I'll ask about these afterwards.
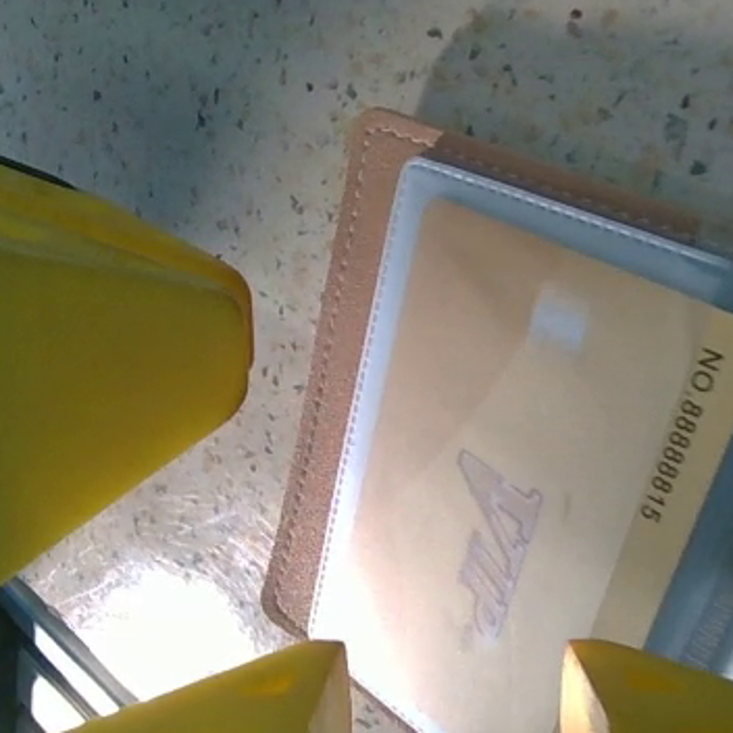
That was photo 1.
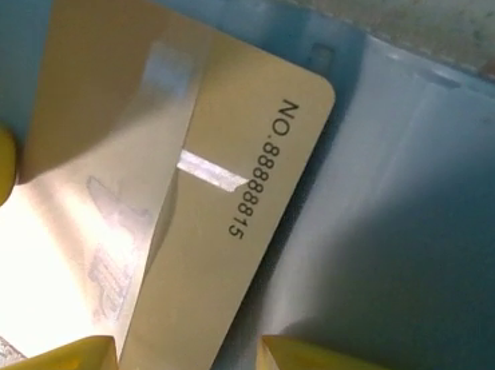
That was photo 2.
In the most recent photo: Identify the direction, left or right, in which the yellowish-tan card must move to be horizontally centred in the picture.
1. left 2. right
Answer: 2. right
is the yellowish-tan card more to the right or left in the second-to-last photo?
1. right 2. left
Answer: 1. right
